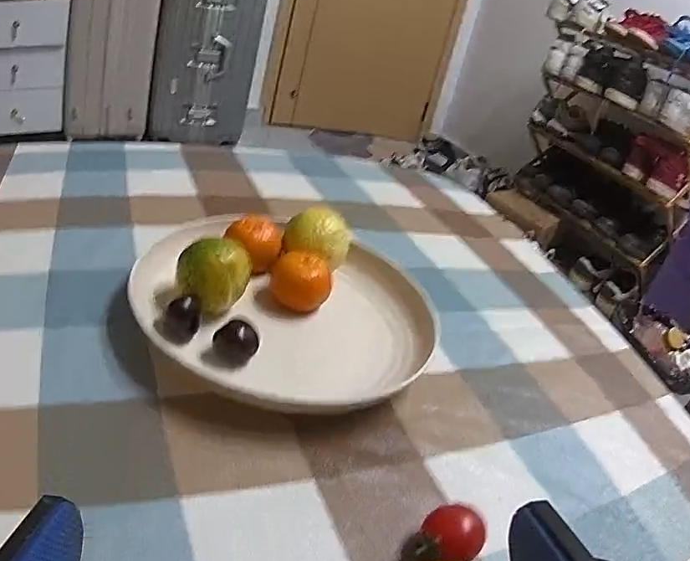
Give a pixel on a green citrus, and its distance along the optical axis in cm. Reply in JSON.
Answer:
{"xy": [212, 270], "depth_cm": 29.1}

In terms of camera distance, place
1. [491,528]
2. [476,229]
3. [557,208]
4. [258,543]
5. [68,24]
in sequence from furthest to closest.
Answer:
[557,208], [68,24], [476,229], [491,528], [258,543]

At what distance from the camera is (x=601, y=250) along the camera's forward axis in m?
1.616

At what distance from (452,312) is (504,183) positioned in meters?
1.777

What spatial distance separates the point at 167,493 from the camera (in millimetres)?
207

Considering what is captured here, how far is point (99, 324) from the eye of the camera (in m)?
0.289

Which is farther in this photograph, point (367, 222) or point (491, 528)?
point (367, 222)

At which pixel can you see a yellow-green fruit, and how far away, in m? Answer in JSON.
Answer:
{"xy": [316, 234], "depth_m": 0.361}

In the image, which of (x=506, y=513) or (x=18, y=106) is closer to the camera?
(x=506, y=513)

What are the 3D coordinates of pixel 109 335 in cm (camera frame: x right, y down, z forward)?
(-13.9, 3.0, 28.3)

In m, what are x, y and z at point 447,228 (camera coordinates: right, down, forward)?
(0.112, -0.059, 0.561)

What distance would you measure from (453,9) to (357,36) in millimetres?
561

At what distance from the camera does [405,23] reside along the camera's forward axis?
2333 mm

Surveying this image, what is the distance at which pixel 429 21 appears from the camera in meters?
2.376

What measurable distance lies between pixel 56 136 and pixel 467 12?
205.0 cm

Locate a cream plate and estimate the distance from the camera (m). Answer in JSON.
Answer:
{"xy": [391, 362], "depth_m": 0.323}

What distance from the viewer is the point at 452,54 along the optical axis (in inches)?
98.87

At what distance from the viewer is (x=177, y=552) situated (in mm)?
183

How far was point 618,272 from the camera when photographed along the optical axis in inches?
62.72

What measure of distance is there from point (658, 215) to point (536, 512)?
5.836ft

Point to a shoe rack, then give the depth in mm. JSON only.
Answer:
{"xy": [626, 104], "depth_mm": 1407}
